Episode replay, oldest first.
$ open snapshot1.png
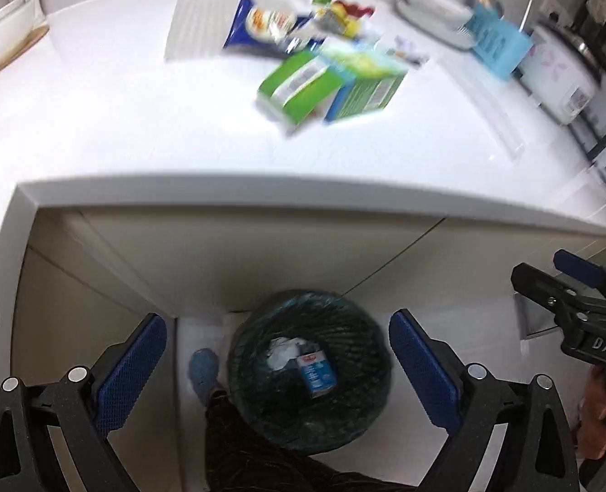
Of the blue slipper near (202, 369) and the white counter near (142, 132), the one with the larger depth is the blue slipper.
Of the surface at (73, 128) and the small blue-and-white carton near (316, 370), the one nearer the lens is the surface at (73, 128).
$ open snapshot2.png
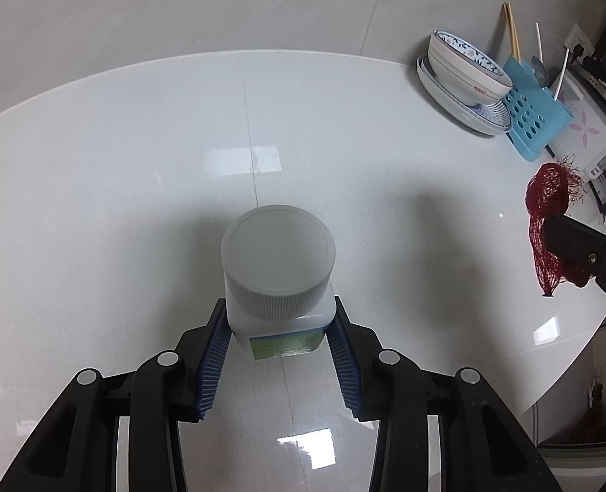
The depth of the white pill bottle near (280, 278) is 79mm.
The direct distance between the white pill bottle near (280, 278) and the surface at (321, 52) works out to 418mm.
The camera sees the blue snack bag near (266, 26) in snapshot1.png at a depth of 189mm.
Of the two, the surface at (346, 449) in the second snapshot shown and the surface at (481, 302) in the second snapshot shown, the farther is the surface at (481, 302) in the second snapshot shown.
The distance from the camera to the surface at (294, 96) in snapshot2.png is 297mm.
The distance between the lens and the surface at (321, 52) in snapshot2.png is 358mm.
